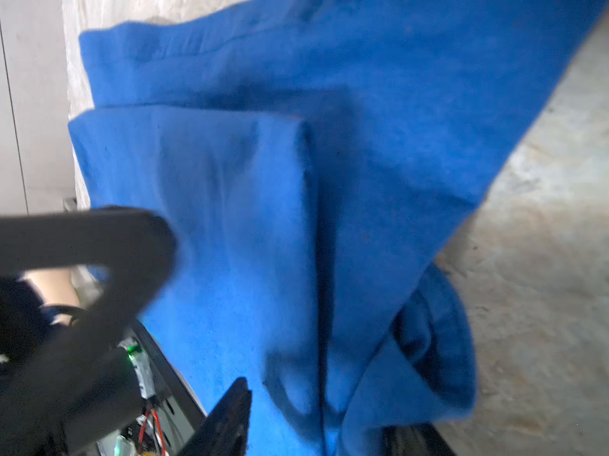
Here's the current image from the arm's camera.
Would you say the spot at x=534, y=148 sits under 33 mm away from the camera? No
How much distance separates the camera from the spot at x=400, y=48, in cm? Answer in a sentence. In camera coordinates, the spot at x=400, y=48 has a depth of 6.7 cm.
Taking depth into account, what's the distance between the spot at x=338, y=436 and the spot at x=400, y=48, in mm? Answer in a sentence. In the real scene, the spot at x=338, y=436 and the spot at x=400, y=48 are separated by 116 mm, point to point.
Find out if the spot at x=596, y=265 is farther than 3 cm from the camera Yes
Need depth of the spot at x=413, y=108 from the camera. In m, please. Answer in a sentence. In this image, the depth of the spot at x=413, y=108 is roughly 0.068 m.
